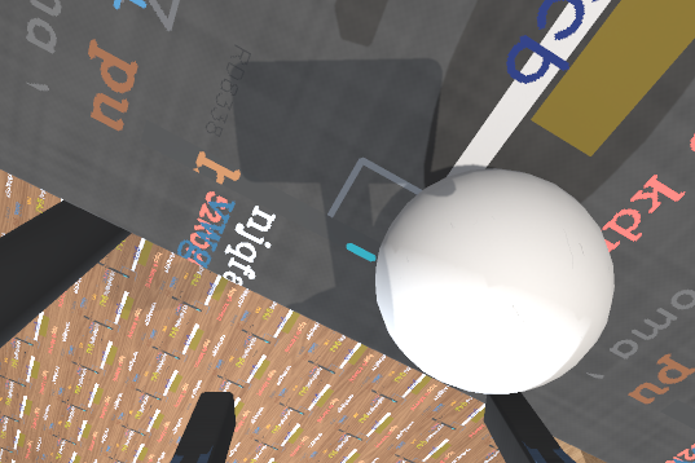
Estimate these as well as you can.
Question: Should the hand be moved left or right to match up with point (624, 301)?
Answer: Right.

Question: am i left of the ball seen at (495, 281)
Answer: Yes.

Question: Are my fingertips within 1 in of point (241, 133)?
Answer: No.

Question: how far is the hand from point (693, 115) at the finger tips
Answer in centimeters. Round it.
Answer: 12 cm.

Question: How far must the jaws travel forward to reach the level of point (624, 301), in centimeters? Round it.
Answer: 3 cm.

